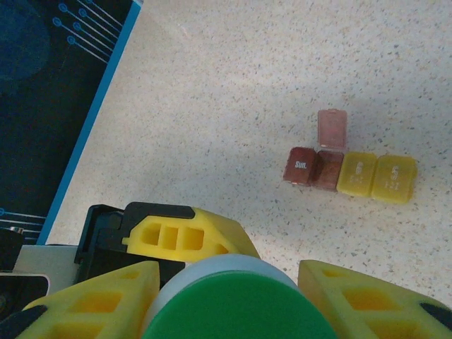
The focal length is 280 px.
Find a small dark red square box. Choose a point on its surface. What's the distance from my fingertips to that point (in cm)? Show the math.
Where the fingertips would meet: at (231, 275), depth ~ 9.3 cm
Small dark red square box: at (300, 166), depth ~ 28.7 cm
Forward = object depth - fingertip depth = 28.7 - 9.3 = 19.4 cm
Right of the fingertips ~ 7.5 cm
Down from the fingertips ~ -4.1 cm
Distance = sqrt(forward**2 + right**2 + down**2) = sqrt(19.4**2 + 7.5**2 + (-4.1)**2) = 21.2 cm
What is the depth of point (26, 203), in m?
0.65
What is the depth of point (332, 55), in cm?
32.9
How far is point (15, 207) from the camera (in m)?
0.63
